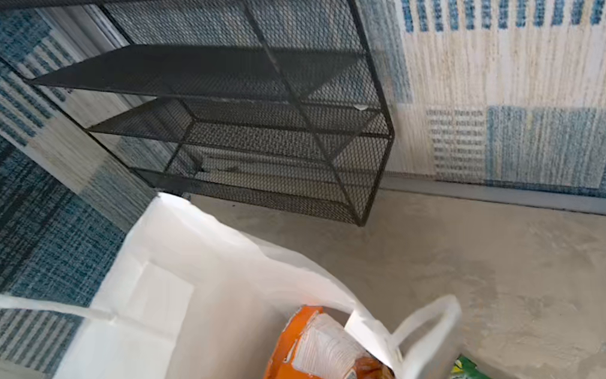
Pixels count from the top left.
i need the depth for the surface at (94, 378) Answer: 23.5 centimeters
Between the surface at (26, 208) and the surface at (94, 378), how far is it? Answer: 42.2 centimeters
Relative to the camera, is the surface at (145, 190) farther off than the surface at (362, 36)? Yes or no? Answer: yes
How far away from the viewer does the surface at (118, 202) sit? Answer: 68.2 centimeters
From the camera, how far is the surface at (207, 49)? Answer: 51.6 centimeters
